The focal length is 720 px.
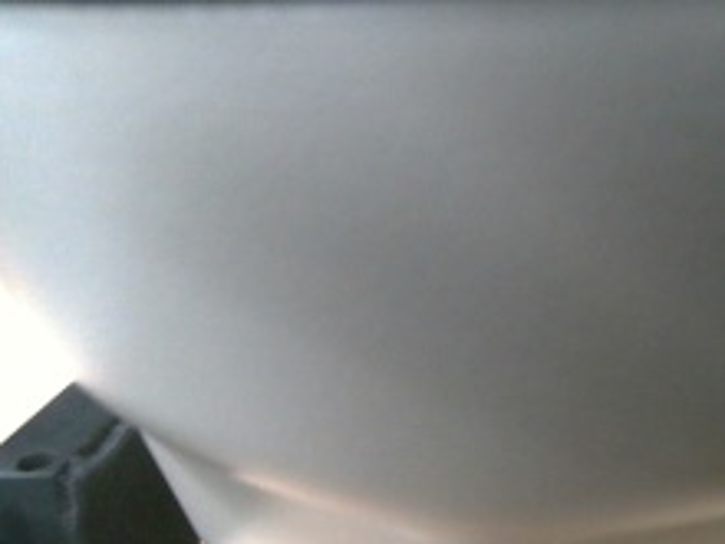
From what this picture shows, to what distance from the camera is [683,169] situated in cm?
3.6

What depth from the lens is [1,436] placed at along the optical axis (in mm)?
275

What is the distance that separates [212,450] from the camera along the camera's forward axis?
57 mm

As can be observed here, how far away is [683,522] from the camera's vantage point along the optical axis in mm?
52

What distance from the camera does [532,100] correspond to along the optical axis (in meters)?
0.036

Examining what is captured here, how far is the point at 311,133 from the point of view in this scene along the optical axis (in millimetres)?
39

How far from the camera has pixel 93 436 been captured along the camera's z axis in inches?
2.97

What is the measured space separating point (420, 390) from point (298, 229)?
0.013m

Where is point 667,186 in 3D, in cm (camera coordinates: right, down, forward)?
(1.6, -0.5, 3.7)

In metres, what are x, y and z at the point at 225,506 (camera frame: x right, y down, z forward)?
(-0.012, 0.021, 0.066)

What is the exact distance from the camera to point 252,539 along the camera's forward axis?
0.068m

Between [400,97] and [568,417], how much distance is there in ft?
0.076

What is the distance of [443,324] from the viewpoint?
0.043m

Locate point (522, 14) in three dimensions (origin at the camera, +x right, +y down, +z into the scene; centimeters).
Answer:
(0.8, -1.2, 3.4)

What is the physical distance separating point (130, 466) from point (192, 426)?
25 mm

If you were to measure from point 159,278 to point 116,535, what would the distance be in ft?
0.129
